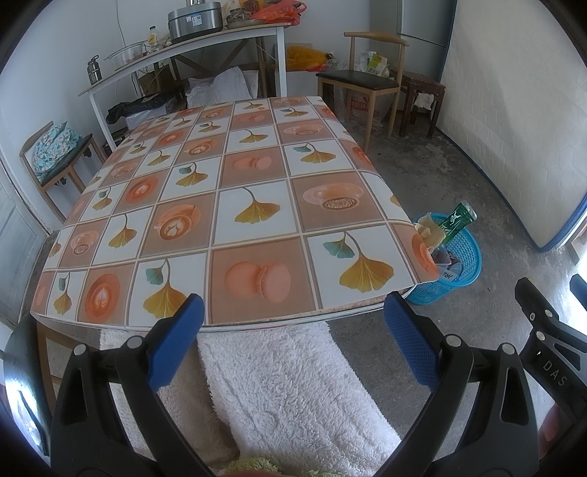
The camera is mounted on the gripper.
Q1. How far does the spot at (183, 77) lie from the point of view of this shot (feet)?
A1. 5.2

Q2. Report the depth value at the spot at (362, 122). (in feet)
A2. 4.7

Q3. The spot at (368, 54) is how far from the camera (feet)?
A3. 5.0

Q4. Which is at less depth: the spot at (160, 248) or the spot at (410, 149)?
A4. spot at (160, 248)

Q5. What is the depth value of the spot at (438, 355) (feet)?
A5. 0.2

